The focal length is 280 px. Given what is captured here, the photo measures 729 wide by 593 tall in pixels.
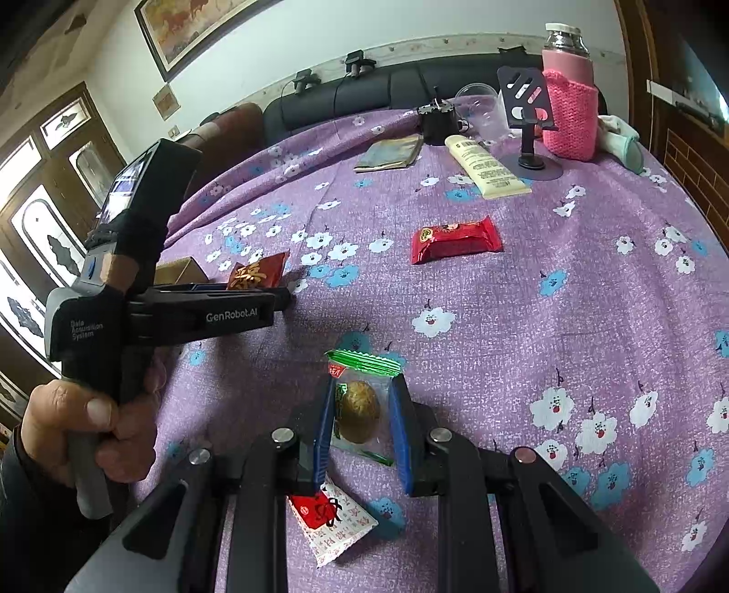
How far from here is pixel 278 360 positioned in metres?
0.189

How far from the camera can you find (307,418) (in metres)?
0.087

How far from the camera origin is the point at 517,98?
0.204 meters

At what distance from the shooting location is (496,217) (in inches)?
8.15

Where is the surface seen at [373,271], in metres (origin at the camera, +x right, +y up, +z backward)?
(0.009, 0.029, -0.216)

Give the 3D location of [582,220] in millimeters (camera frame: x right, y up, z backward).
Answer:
(184, 73, -171)

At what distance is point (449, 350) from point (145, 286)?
0.162m

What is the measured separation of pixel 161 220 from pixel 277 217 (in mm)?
235

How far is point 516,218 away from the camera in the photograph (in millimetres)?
200

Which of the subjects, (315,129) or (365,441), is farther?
(315,129)

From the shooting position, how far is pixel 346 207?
285mm

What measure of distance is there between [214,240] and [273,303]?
0.267 meters

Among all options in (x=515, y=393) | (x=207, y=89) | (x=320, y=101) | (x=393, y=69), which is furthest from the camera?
(x=207, y=89)

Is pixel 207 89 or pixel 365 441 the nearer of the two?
pixel 365 441

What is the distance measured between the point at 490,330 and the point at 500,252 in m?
0.067

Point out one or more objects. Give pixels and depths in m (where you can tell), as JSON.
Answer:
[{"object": "bright red packet", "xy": [455, 239], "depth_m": 0.191}, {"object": "pink knit-covered jar", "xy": [569, 110]}]

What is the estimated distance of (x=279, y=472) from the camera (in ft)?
0.213

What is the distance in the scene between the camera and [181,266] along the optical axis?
0.890ft
